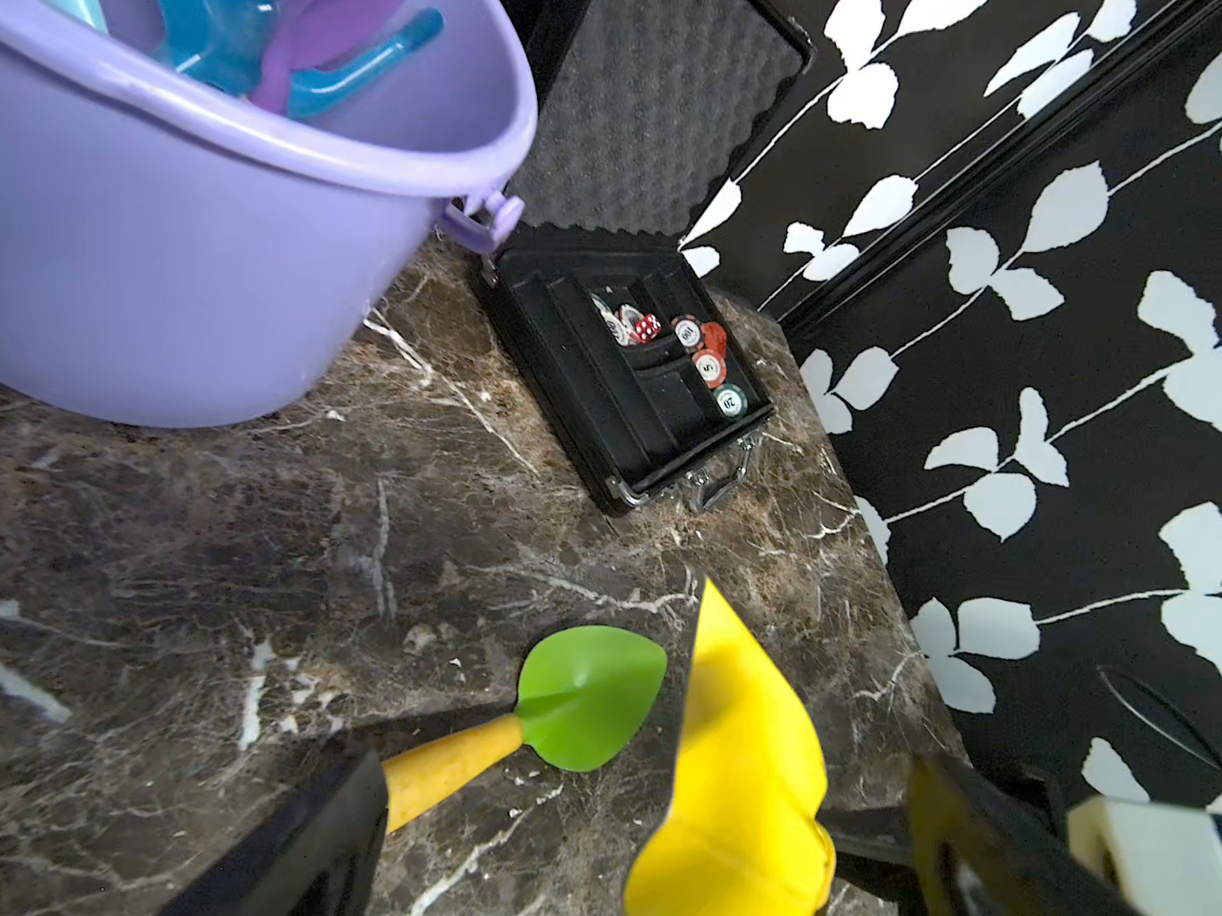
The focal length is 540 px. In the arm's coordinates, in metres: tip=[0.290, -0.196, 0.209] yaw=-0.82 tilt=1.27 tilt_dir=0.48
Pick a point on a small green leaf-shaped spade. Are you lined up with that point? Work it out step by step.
Small green leaf-shaped spade: pixel (590, 695)
Going straight down, the gripper lands at: (313, 873)
Gap right in the picture: about 0.118 m
Gap up in the picture: about 0.087 m
Picture right, in the arm's axes = (cos(yaw), sin(yaw)) = (cos(-0.82), sin(-0.82)) = (0.682, -0.731)
Picture up, in the arm's axes = (-sin(yaw), cos(yaw)) = (0.731, 0.682)
Move = gap right * picture right + gap up * picture up = 0.118 * (0.682, -0.731) + 0.087 * (0.731, 0.682) = (0.144, -0.027) m
Target = tip + move = (0.290, -0.196) + (0.144, -0.027) = (0.434, -0.223) m
Distance to move = sqrt(0.144^2 + (-0.027)^2) = 0.147 m
Lined up (within 0.02 m)? 0.147 >= 0.02, so no
